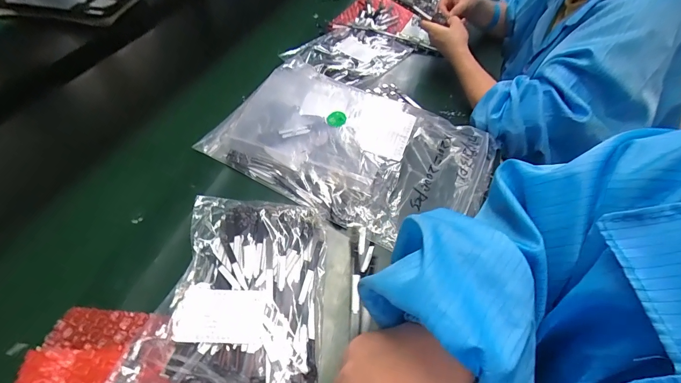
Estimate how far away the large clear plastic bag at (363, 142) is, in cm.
43.3
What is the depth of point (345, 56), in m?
0.611
